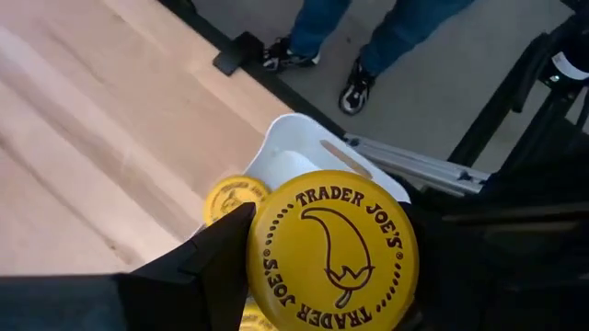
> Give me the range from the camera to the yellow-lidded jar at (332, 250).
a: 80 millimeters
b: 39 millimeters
a
